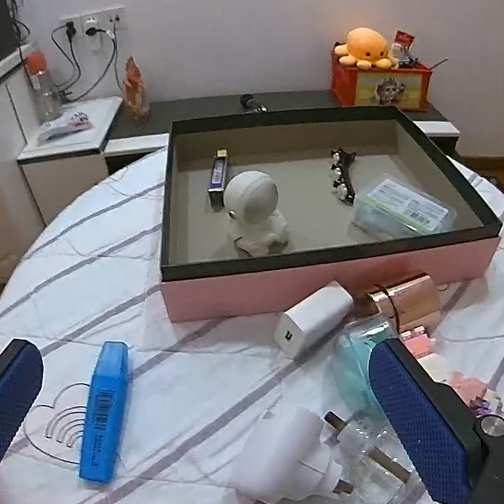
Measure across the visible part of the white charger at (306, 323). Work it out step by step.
Real size ≈ 6.2 cm
Endpoints: (279, 348), (345, 290)
Apparent size = sqrt((345 - 279)^2 + (348 - 290)^2) = 88 px
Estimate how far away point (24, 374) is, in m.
0.09
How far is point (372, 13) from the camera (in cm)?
120.1
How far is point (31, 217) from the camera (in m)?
1.28
